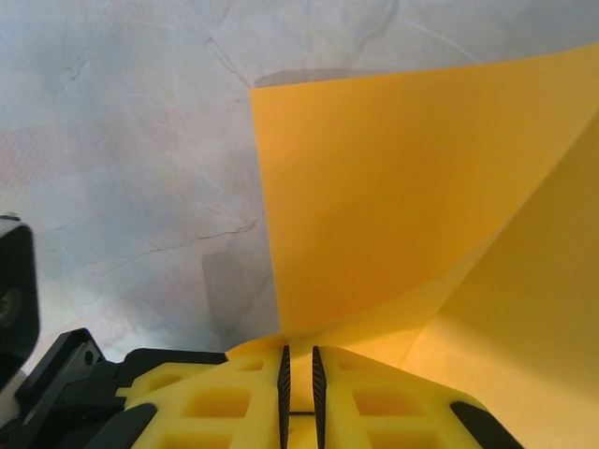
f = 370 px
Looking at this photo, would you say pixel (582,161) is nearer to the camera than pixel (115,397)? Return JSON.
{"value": true}
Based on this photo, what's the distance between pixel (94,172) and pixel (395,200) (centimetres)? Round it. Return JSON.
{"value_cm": 14}
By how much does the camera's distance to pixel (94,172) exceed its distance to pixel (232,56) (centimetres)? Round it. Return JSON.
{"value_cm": 6}
